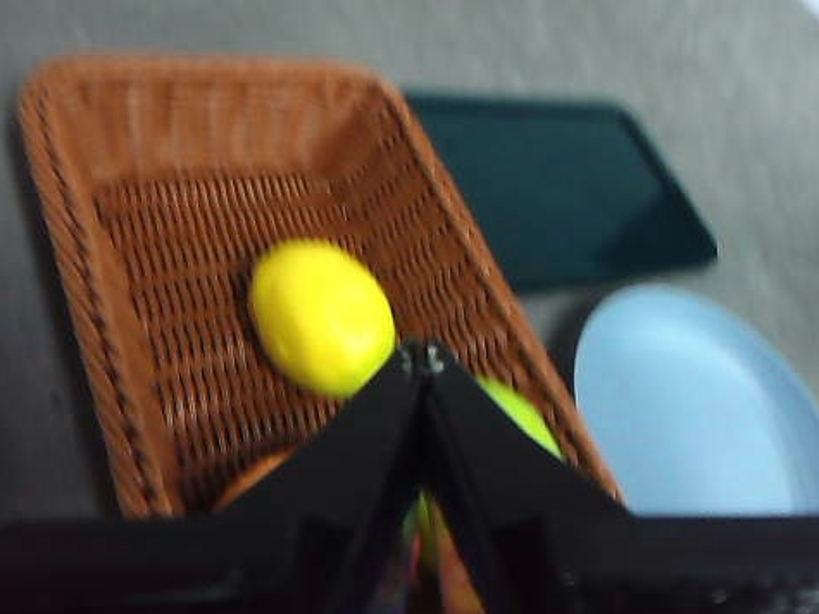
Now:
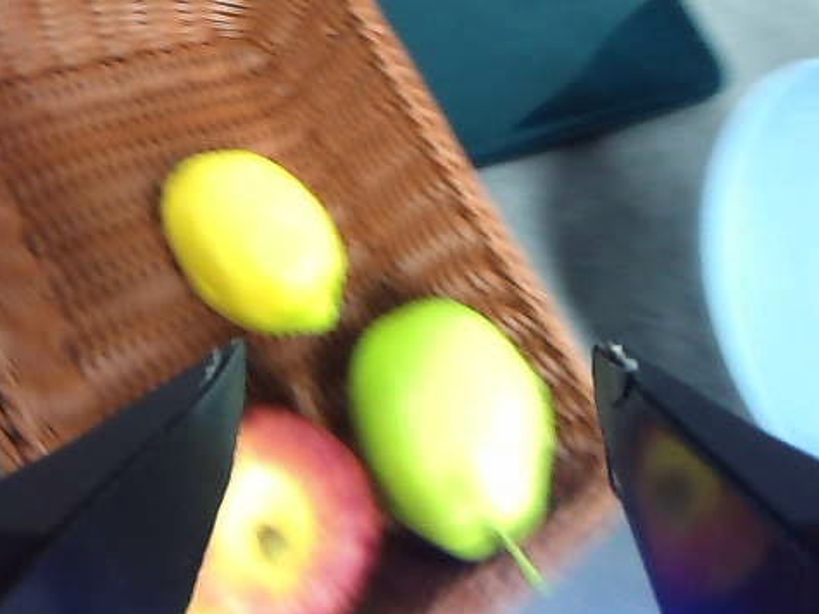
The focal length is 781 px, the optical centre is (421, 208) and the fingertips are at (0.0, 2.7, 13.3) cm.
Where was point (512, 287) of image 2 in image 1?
[539, 383]
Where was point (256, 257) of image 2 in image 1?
[331, 323]
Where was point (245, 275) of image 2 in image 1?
[320, 339]
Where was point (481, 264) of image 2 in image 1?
[513, 360]
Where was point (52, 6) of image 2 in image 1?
[179, 127]
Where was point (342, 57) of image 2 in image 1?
[402, 190]
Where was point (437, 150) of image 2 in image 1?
[479, 267]
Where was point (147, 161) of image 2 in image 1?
[234, 251]
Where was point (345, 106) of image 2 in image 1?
[402, 227]
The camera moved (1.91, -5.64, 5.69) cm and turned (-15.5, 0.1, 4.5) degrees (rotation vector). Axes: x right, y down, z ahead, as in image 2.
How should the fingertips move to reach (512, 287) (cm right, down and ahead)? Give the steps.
Same point in image 1: (539, 383)
Lens distortion: small
Without the rotation = (539, 383) rotated by (15.5, -0.1, -4.5) degrees = (540, 160)
Disparity in y = 160 - 287 = -127 px
Pixels from centre = 160 - 208 = -48 px
Depth = (focal length * move down - pixels from centre * move ahead) / disparity = (781 * (-5.64) - (-48) * 5.69) / (-127) = (-4404.84 - (-273.12)) / (-127) = -4131.72 / (-127) = 32.5 cm
Right of the camera = (x - centre x) * depth / focal length = (512 - 421) * 32.5 / 781 = 3.8 cm
Down from the camera = (y - centre y) * depth / focal length = (287 - 208) * 32.5 / 781 = 3.3 cm
Offset = (right, down, depth) - fingertips = (3.8, 3.3, 32.5) - (0.0, 2.7, 13.3) = (3.8, 0.6, 19.2) cm
Between the fingers? no
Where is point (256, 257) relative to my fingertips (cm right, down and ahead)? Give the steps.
Same point in image 1: (331, 323)
Lens distortion: small
Without the rotation = (331, 323) rotated by (15.5, -0.1, -4.5) degrees = (331, 117)
Disparity in y = 117 - 257 = -140 px
Pixels from centre = 117 - 208 = -91 px
Depth = (focal length * move down - pixels from centre * move ahead) / disparity = (781 * (-5.64) - (-91) * 5.69) / (-140) = (-4404.84 - (-517.79)) / (-140) = -3887.05 / (-140) = 27.8 cm
Right of the camera = (x - centre x) * depth / focal length = (256 - 421) * 27.8 / 781 = -5.9 cm
Down from the camera = (y - centre y) * depth / focal length = (257 - 208) * 27.8 / 781 = 1.7 cm
Offset = (right, down, depth) - fingertips = (-5.9, 1.7, 27.8) - (0.0, 2.7, 13.3) = (-5.9, -1.0, 14.5) cm
Between the fingers? no
